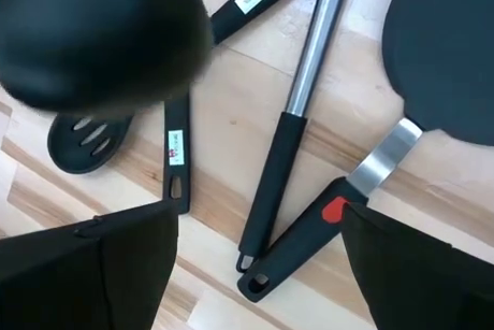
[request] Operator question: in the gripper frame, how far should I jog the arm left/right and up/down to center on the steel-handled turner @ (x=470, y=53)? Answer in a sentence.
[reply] To center the steel-handled turner @ (x=470, y=53) on the tool axis, the gripper moves 13.4 cm to the right and 4.1 cm up.
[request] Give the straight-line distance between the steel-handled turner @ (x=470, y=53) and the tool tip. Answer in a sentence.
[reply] From the fingertips, the distance to the steel-handled turner @ (x=470, y=53) comes to 18.6 cm.
